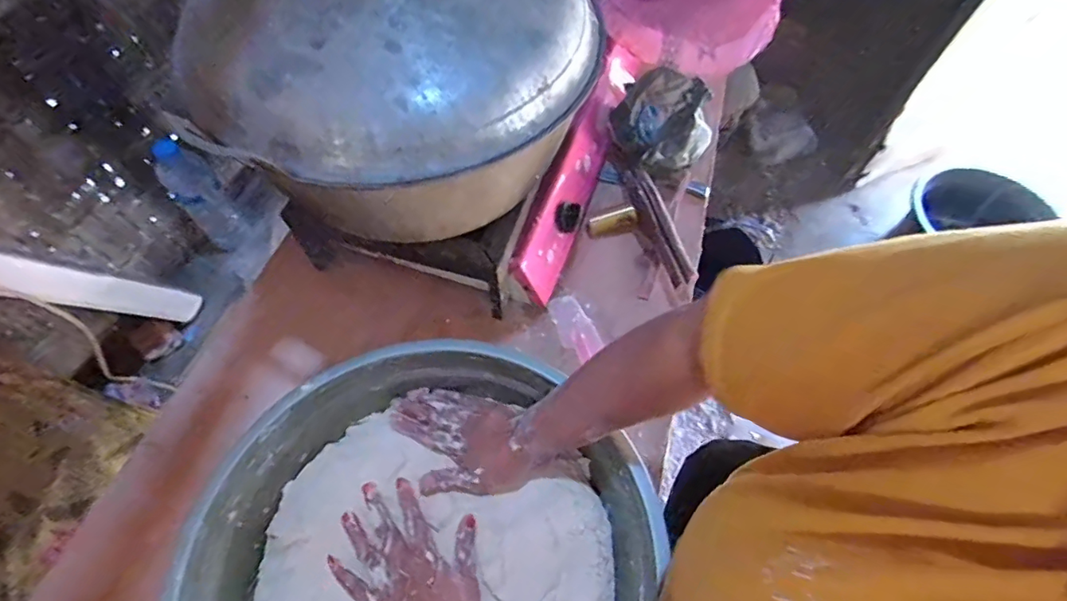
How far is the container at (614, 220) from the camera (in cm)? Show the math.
Endpoints: (585, 231), (637, 216)
Real size ≈ 8.7 cm
Size in the image = sqrt((637 - 585)^2 + (231 - 216)^2) = 54 px
Focal length ≈ 510 px
Distance from the camera = focal length * real size / size in the image = 510 * 8.7 / 54 = 82.2 cm
